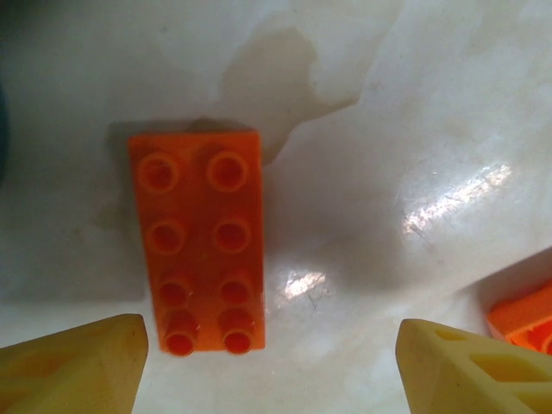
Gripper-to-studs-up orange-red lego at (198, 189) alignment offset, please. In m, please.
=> left 0.018 m / up 0.040 m
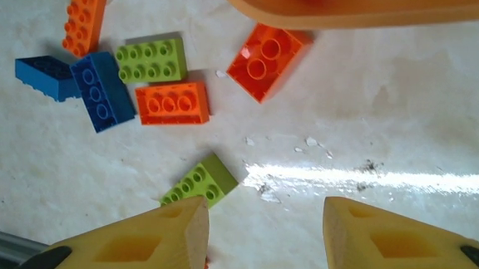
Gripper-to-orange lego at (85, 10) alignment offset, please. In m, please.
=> left 0.154 m / up 0.012 m
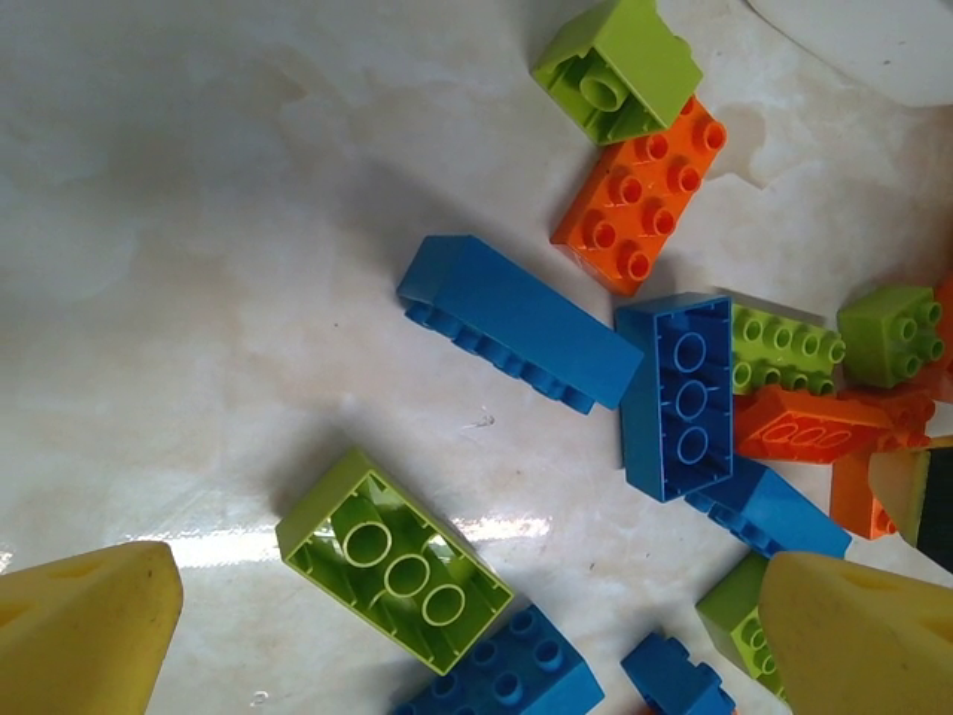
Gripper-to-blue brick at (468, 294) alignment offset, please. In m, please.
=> left 0.001 m / up 0.025 m
